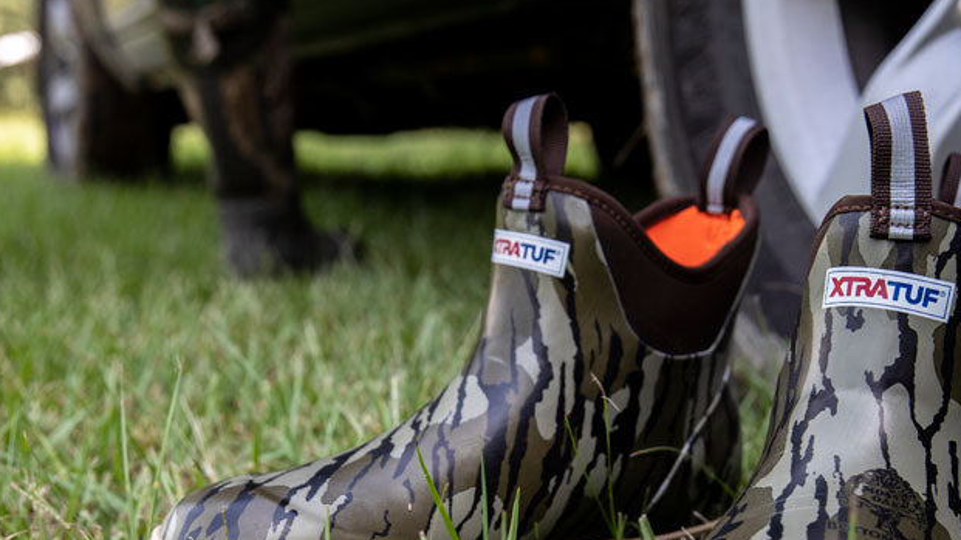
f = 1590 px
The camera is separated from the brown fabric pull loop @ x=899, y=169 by 53.8 cm.
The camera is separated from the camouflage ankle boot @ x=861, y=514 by 51.5 cm.
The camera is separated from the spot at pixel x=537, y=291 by 61.0 cm.
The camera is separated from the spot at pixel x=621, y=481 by 62.6 cm.
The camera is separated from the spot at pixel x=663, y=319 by 61.9 cm.
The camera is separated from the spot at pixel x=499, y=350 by 61.3 cm.
